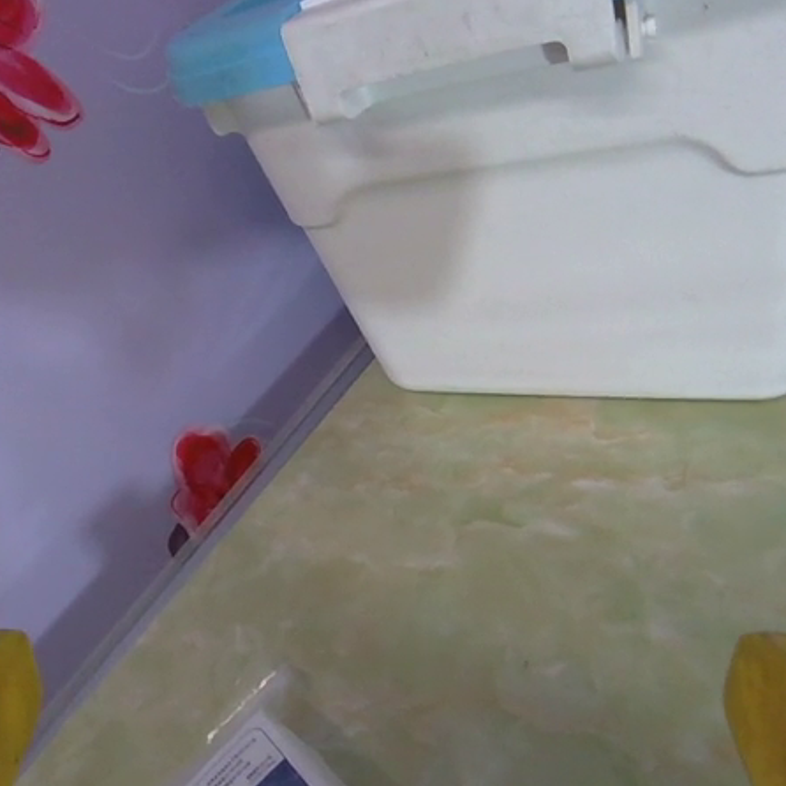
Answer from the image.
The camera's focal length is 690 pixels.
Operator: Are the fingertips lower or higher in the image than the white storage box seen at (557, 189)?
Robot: Lower.
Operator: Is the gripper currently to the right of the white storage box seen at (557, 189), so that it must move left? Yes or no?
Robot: no
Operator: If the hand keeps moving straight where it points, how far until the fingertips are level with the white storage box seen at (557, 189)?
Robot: 17 centimetres forward.
